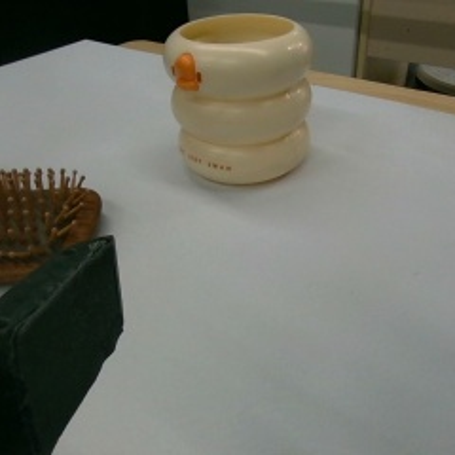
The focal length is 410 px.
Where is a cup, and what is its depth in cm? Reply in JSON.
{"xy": [239, 93], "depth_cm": 26.0}
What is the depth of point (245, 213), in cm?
28.3
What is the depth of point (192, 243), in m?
0.261
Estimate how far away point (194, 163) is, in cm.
30.3
